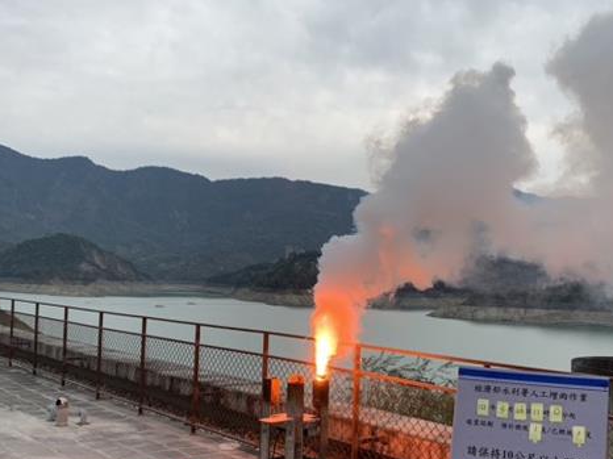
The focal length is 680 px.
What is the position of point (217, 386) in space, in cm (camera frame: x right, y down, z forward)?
(-122, 215, 920)

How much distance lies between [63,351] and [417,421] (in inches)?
311

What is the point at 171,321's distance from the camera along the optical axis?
9.58 m

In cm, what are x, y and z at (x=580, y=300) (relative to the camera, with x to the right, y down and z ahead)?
(1717, 448, 4242)

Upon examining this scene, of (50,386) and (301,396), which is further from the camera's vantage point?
(50,386)

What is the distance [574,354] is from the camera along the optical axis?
123 ft

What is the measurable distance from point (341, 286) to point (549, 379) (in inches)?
169

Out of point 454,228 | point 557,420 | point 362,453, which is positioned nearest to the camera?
point 557,420

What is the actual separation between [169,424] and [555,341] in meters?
41.4

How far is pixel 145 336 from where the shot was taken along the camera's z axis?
32.9 feet

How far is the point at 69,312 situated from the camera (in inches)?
484

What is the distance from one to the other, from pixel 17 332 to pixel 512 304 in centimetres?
3559

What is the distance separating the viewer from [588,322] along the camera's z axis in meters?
52.5

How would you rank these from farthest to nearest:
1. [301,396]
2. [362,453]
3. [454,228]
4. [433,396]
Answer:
[433,396] > [454,228] > [362,453] > [301,396]

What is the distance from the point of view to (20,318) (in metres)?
16.4

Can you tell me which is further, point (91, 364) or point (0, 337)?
point (0, 337)

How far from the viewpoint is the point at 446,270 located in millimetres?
8491

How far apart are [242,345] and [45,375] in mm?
4487

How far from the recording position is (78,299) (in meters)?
74.9

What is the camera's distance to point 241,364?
28.6 feet

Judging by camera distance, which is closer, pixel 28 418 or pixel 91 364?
pixel 28 418

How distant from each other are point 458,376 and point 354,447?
98.8 inches

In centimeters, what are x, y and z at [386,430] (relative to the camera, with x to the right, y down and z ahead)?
(81, 204, 676)
